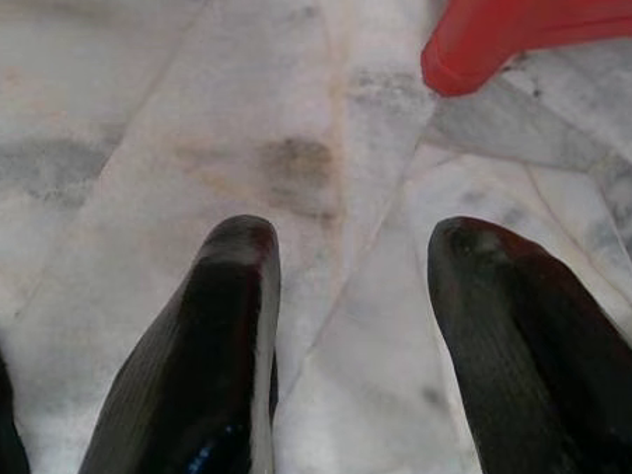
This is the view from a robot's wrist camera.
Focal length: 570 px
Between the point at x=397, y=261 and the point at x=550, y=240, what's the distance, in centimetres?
18.6 centimetres
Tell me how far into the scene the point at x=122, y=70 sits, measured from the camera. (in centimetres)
67.9 centimetres
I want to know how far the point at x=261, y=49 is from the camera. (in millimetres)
693 millimetres
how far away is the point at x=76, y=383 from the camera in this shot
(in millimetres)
642 millimetres
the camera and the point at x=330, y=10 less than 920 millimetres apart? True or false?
True
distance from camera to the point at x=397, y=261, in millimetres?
684 millimetres
